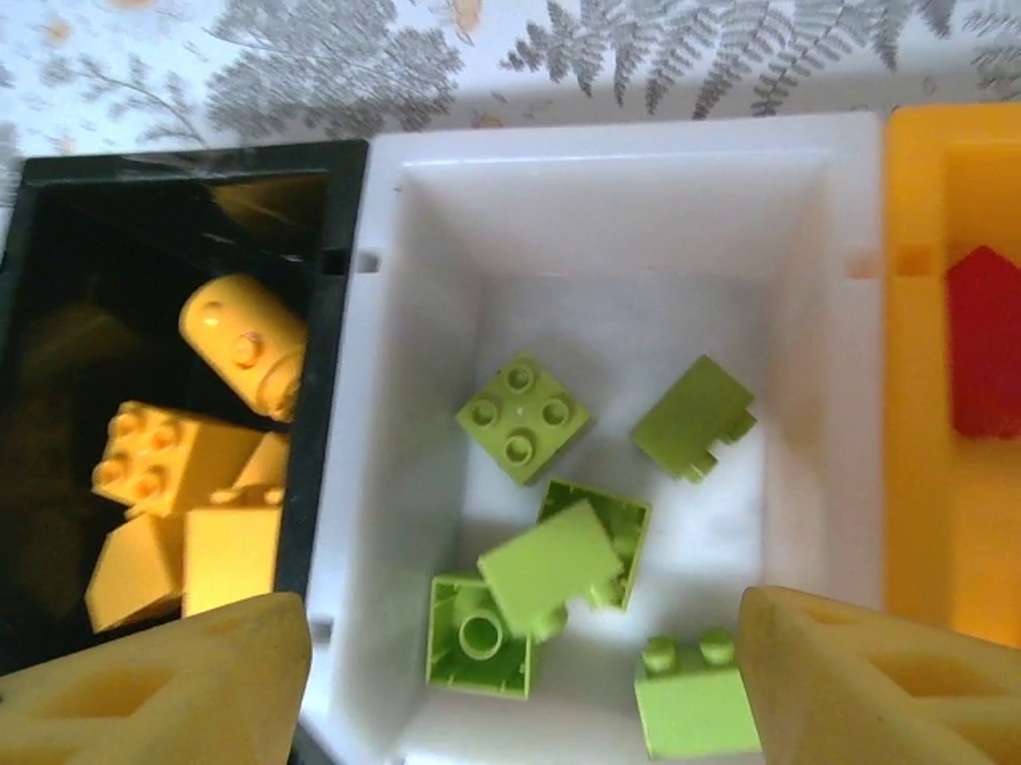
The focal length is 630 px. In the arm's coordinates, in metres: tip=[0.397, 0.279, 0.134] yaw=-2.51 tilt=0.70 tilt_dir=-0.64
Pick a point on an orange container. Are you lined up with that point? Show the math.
Orange container: at (942, 478)
Going straight down, the gripper lands at: (583, 581)
Error right in the image ≈ 0.073 m
Error up in the image ≈ 0.021 m
Image right, in the arm's axes = (cos(yaw), sin(yaw)) = (cos(-2.51), sin(-2.51)) = (-0.807, -0.590)
Image up, in the arm's axes = (-sin(yaw), cos(yaw)) = (0.590, -0.807)
Move = error right · image right + error up · image up = 0.073 · (-0.807, -0.590) + 0.021 · (0.590, -0.807) = (-0.047, -0.060) m
Target = tip + move = (0.397, 0.279) + (-0.047, -0.060) = (0.350, 0.219) m
Length of the move = √((-0.047)² + (-0.060)²) = 0.076 m
Lined up (within 0.02 m)? 0.076 ≥ 0.02, so no
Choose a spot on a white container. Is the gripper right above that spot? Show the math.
White container: at (614, 152)
Going straight down, the gripper lands at: (583, 581)
Error right in the image ≈ 0.016 m
Error up in the image ≈ 0.098 m
Image right, in the arm's axes = (cos(yaw), sin(yaw)) = (cos(-2.51), sin(-2.51)) = (-0.807, -0.590)
Image up, in the arm's axes = (-sin(yaw), cos(yaw)) = (0.590, -0.807)
Move = error right · image right + error up · image up = 0.016 · (-0.807, -0.590) + 0.098 · (0.590, -0.807) = (0.045, -0.089) m
Target = tip + move = (0.397, 0.279) + (0.045, -0.089) = (0.442, 0.190) m
Length of the move = √(0.045² + (-0.089)²) = 0.100 m
Lined up (within 0.02 m)? 0.100 ≥ 0.02, so no
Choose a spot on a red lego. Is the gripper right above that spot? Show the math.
Red lego: at (981, 343)
Going straight down, the gripper lands at: (583, 581)
Error right in the image ≈ 0.102 m
Error up in the image ≈ 0.057 m
Image right, in the arm's axes = (cos(yaw), sin(yaw)) = (cos(-2.51), sin(-2.51)) = (-0.807, -0.590)
Image up, in the arm's axes = (-sin(yaw), cos(yaw)) = (0.590, -0.807)
Move = error right · image right + error up · image up = 0.102 · (-0.807, -0.590) + 0.057 · (0.590, -0.807) = (-0.049, -0.106) m
Target = tip + move = (0.397, 0.279) + (-0.049, -0.106) = (0.348, 0.173) m
Length of the move = √((-0.049)² + (-0.106)²) = 0.117 m
Lined up (within 0.02 m)? 0.117 ≥ 0.02, so no
